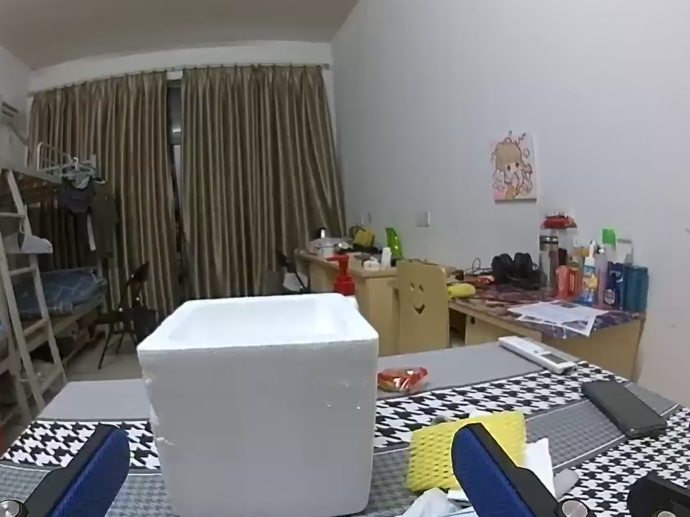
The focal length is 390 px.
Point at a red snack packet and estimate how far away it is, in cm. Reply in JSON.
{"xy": [390, 379], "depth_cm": 55.2}
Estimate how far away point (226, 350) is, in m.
0.265
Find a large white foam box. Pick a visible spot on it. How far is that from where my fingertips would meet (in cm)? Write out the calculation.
Where the fingertips would meet: pixel (289, 414), depth ≈ 13.1 cm
Large white foam box: pixel (260, 390), depth ≈ 27.1 cm
Ahead = object depth − fingertip depth = 27.1 − 13.1 = 14.0 cm
Right of the fingertips ≈ -2.1 cm
Down from the fingertips ≈ 2.0 cm
Distance = √(ahead² + right² + down²) = √(14.0² + (-2.1)² + 2.0²) = 14.3 cm
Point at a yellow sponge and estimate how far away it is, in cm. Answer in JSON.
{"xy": [429, 467], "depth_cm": 31.9}
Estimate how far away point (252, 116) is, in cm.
368.4
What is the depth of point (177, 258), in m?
3.897
